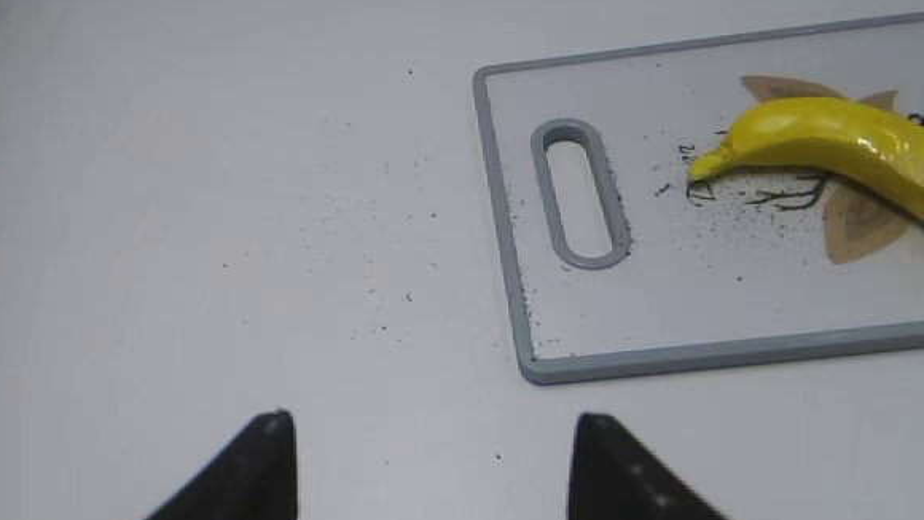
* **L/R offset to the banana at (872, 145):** 22.2 centimeters to the right
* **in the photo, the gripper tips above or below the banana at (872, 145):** below
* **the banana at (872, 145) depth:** 39.4 centimeters
